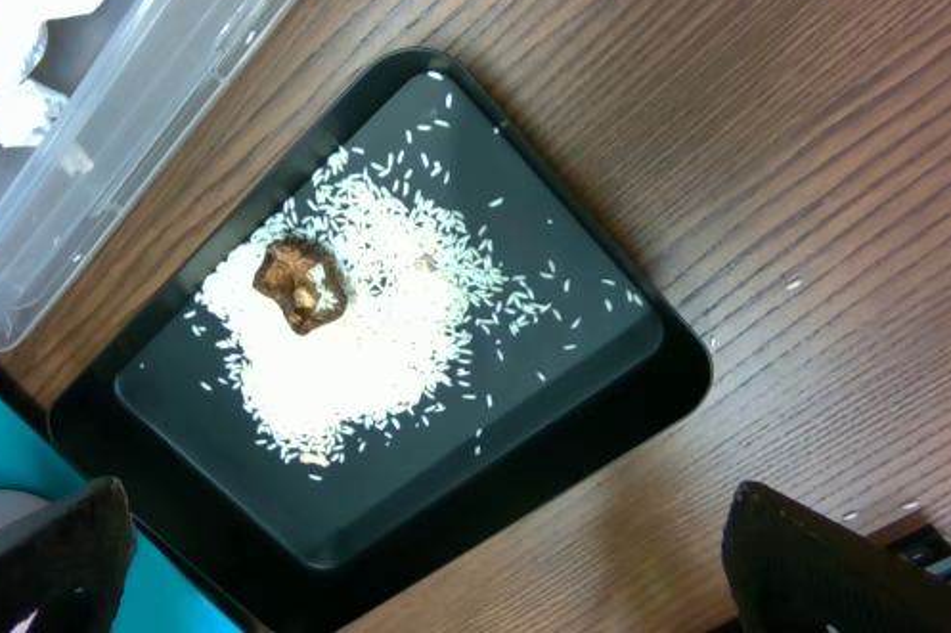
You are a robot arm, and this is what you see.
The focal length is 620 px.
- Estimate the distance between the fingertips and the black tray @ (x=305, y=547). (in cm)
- roughly 30.0 cm
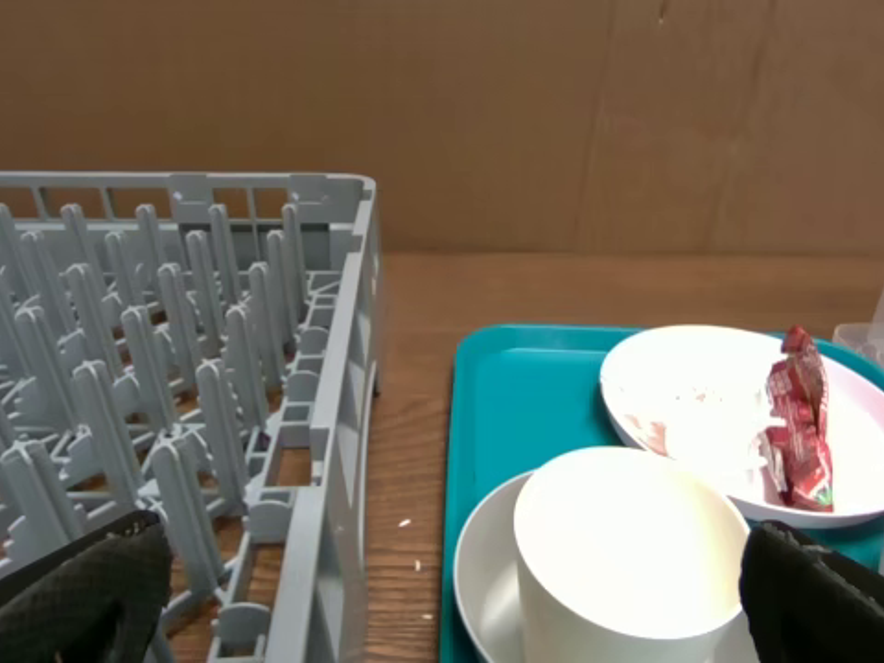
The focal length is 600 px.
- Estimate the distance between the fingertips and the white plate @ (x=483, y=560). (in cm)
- roughly 17.1 cm
